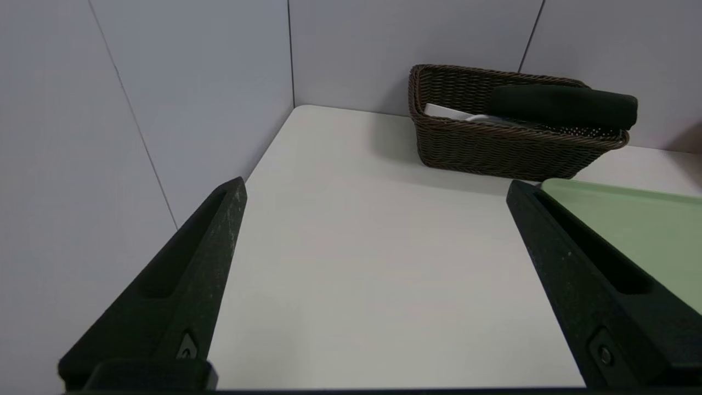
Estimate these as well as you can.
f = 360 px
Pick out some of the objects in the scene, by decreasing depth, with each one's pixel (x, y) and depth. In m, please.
white plastic object: [431, 109], 0.574 m
brown wicker basket: [540, 153], 0.490 m
dark green cloth: [548, 105], 0.478 m
light green tray: [661, 233], 0.464 m

